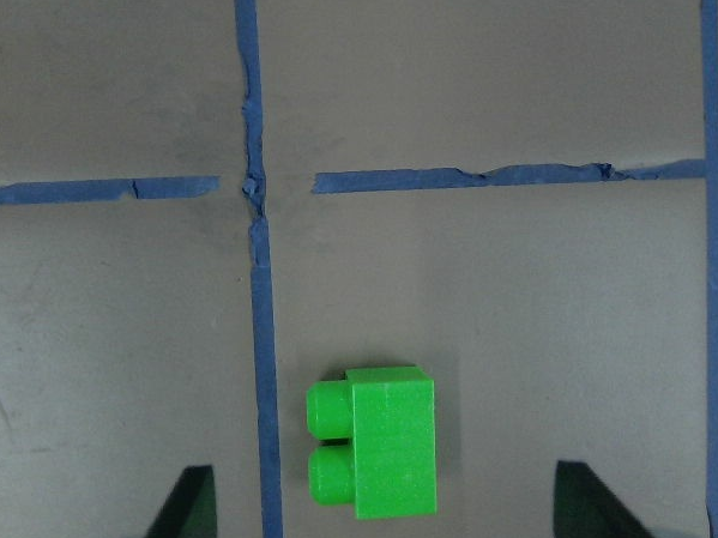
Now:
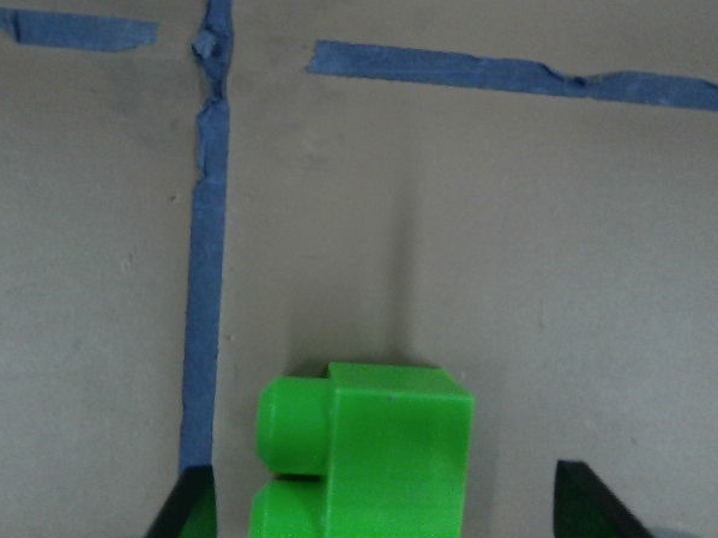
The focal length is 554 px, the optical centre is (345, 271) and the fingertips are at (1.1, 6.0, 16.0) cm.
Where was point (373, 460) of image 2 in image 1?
[378, 425]
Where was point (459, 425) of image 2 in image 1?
[428, 398]
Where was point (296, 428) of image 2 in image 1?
[331, 411]
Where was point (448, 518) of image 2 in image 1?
[427, 453]
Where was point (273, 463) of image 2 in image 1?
[320, 434]
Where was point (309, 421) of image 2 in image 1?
[338, 406]
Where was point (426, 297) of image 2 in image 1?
[402, 322]
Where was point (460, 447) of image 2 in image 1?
[430, 410]
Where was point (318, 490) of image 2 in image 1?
[348, 447]
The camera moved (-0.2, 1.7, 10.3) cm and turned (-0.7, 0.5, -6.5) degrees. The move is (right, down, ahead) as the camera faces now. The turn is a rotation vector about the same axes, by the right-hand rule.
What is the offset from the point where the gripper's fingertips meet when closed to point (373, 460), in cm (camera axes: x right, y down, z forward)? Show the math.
Same point in image 1: (378, 425)
Lens distortion: small
Corrected for the turn = (378, 425) rotated by (0.7, -0.5, 6.5) degrees = (356, 420)
Shift in y = 420 - 460 = -40 px
Pixels from centre = 420 - 271 = 149 px
Depth = (focal length * move down - pixels from centre * move ahead) / shift = (554 * 1.7 - 149 * 10.3) / (-40) = (941.8 - 1534.7) / (-40) = -592.9 / (-40) = 14.8 cm
Right of the camera = (x - centre x) * depth / focal length = (373 - 345) * 14.8 / 554 = 0.7 cm
Down from the camera = (y - centre y) * depth / focal length = (460 - 271) * 14.8 / 554 = 5.0 cm
From the fingertips = (right, down, depth) - fingertips = (0.7, 5.0, 14.8) - (1.1, 6.0, 16.0) = (-0.4, -1.0, -1.2) cm
Would the fingertips close on that exact spot? maybe
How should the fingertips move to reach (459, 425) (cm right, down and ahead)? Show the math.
Same point in image 1: (428, 398)
Lens distortion: small
Corrected for the turn = (428, 398) rotated by (0.7, -0.5, 6.5) degrees = (408, 399)
Shift in x = 408 - 459 = -51 px
Pixels from centre = 408 - 345 = 63 px
Depth = (focal length * move right - pixels from centre * move ahead) / shift = (554 * (-0.2) - 63 * 10.3) / (-51) = (-110.8 - 648.9) / (-51) = -759.7 / (-51) = 14.9 cm
Right of the camera = (x - centre x) * depth / focal length = (459 - 345) * 14.9 / 554 = 3.1 cm
Down from the camera = (y - centre y) * depth / focal length = (425 - 271) * 14.9 / 554 = 4.1 cm
From the fingertips = (right, down, depth) - fingertips = (3.1, 4.1, 14.9) - (1.1, 6.0, 16.0) = (2.0, -1.9, -1.1) cm
Would the fingertips close on that exact spot? no
